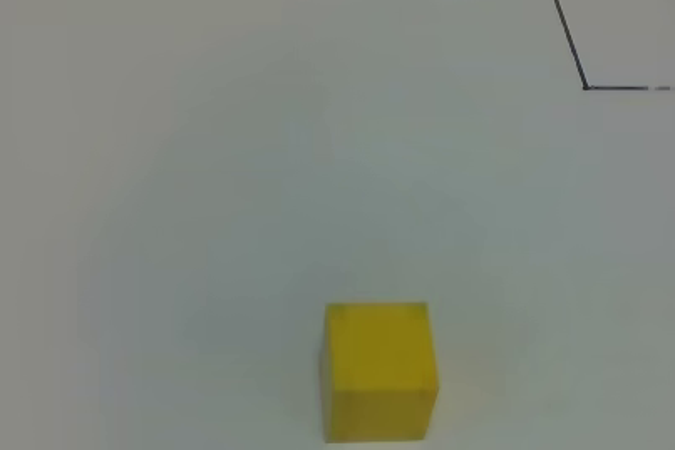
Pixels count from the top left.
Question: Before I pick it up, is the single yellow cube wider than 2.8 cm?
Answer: Yes

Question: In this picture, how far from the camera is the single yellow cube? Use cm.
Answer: 36.5 cm

